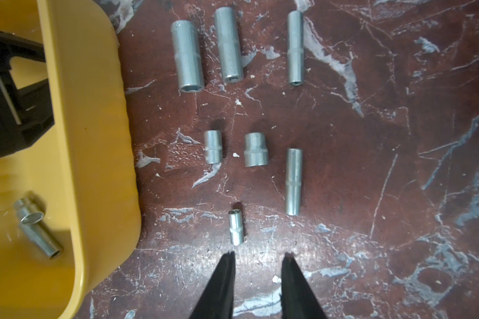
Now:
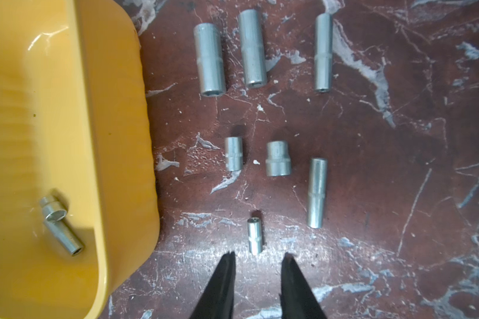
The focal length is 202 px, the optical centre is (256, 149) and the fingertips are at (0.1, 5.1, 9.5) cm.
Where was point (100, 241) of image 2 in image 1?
[77, 242]
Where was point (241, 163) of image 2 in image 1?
[220, 156]
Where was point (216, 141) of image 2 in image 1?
[196, 135]
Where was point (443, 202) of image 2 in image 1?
[409, 185]
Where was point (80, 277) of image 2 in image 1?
[57, 280]
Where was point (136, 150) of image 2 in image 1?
[115, 146]
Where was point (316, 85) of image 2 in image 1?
[290, 78]
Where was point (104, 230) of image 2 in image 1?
[81, 229]
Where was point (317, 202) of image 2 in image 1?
[294, 190]
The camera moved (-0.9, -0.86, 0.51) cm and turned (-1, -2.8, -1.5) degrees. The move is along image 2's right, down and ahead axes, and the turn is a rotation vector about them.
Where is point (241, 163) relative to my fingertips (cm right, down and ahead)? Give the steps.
Same point in image 1: (220, 156)
Lens distortion: small
Without the rotation = (220, 156) rotated by (1, 2.8, 1.5) degrees = (230, 152)
Shift in x = 230 − 241 = -11 px
Pixels from centre = 230 − 256 = -26 px
Depth = (focal length × move right − pixels from centre × move ahead) / shift = (202 × (-0.9) − (-26) × 0.51) / (-11) = (-181.8 − (-13.26)) / (-11) = -168.54 / (-11) = 15.3 cm
Right of the camera = (x − centre x) × depth / focal length = (241 − 256) × 15.3 / 202 = -1.1 cm
Down from the camera = (y − centre y) × depth / focal length = (163 − 149) × 15.3 / 202 = 1.1 cm
From the fingertips = (right, down, depth) − fingertips = (-1.1, 1.1, 15.3) − (0.1, 5.1, 9.5) = (-1.2, -4.0, 5.8) cm
Between the fingers? no
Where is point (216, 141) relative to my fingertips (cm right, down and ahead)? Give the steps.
Same point in image 1: (196, 135)
Lens distortion: small, but non-square pixels can throw off triangulation
Depth ≈ 17.0 cm
Right of the camera = (x − centre x) × depth / focal length = (216 − 256) × 17.0 / 202 = -3.4 cm
Down from the camera = (y − centre y) × depth / focal length = (141 − 149) × 17.0 / 202 = -0.7 cm
From the fingertips = (right, down, depth) − fingertips = (-3.4, -0.7, 17.0) − (0.1, 5.1, 9.5) = (-3.5, -5.8, 7.5) cm
Between the fingers? no
